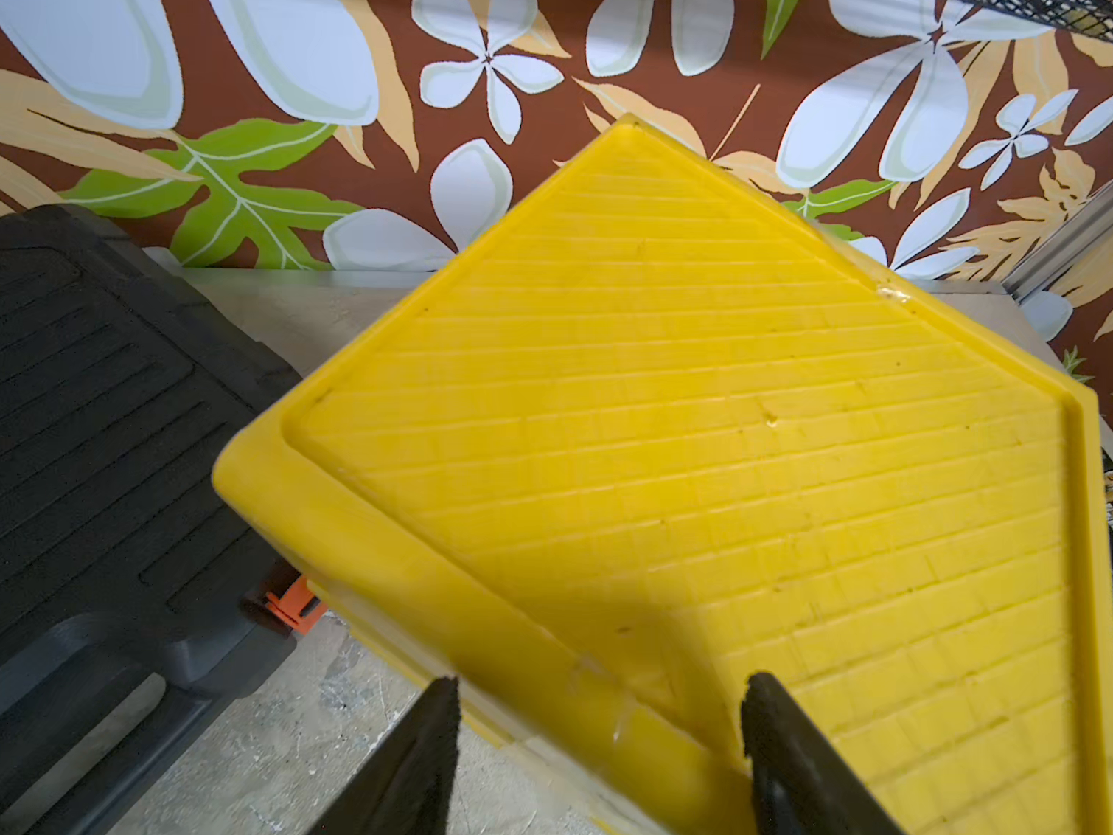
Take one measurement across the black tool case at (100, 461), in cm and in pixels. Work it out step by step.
True span ≈ 29.4 cm
Edge pixels: (100, 220), (100, 834)
Span in pixels = 834 - 220 = 614 px
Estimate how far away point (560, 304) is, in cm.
14.5
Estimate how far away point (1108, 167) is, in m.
0.548
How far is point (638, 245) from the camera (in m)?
0.169
